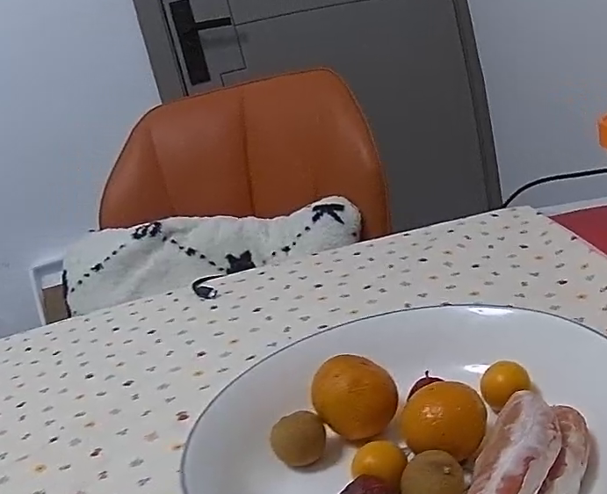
Prompt: Point to a white plate.
Response: (599, 370)

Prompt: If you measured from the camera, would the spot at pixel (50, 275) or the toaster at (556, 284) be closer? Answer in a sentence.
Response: This image doesn't seem to have a toaster in it.

Prompt: Say the depth of the spot at pixel (551, 293). Tell me briefly.
Response: That's 43.4cm.

Prompt: Taking depth into account, what's the distance between the spot at pixel (401, 82) and the spot at pixel (506, 139)? Tell me briefly.
Response: That's roughly 32.7cm.

